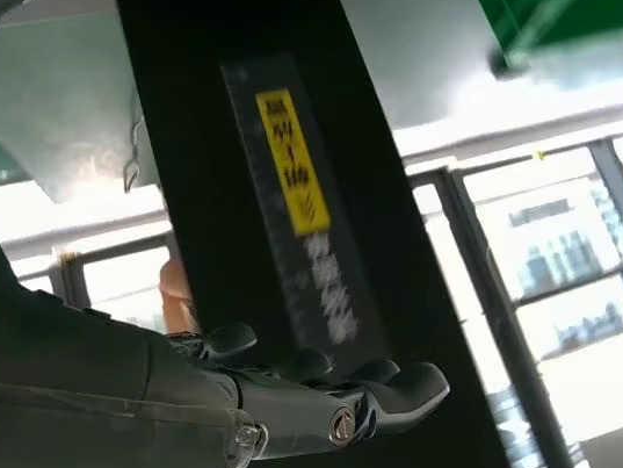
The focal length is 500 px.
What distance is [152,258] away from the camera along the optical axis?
2.405m

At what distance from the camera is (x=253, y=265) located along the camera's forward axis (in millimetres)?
284

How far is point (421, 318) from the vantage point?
0.297 metres

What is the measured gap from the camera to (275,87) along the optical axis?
321mm

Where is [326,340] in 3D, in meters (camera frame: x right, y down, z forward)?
(0.008, 0.060, 0.280)

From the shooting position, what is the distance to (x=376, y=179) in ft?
1.047

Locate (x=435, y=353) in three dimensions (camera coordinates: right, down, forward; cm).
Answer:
(7.3, 7.0, 29.2)

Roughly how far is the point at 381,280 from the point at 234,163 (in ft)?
0.367

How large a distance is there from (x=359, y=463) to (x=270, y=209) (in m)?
0.149

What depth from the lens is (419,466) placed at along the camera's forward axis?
0.270 m

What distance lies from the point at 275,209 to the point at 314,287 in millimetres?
52

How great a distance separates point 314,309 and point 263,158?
96mm

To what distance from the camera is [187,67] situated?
31.0cm

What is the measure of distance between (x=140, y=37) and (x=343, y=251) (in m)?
0.182

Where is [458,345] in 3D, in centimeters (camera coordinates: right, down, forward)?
(8.7, 6.6, 29.6)

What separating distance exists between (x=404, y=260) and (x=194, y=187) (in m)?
0.133

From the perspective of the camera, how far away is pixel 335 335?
282 millimetres

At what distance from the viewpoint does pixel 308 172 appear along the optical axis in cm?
30.9
